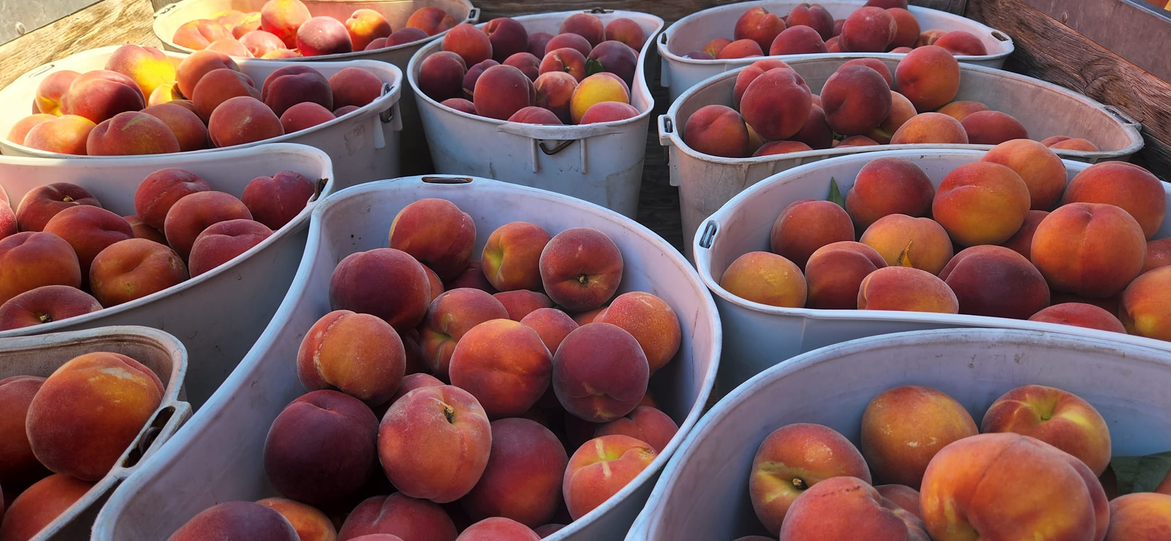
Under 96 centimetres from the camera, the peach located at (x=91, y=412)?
Yes
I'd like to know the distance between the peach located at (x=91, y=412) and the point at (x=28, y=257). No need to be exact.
My estimate is 20 centimetres.
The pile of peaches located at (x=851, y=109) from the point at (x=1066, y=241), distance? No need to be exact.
Approximately 23 centimetres.
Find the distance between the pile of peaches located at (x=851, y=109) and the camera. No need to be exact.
Maybe 70 centimetres.
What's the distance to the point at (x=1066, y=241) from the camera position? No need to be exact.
That's 51 centimetres.
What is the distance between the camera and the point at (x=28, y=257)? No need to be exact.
That's 55 centimetres.
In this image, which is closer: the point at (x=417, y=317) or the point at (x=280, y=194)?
I'd say the point at (x=417, y=317).
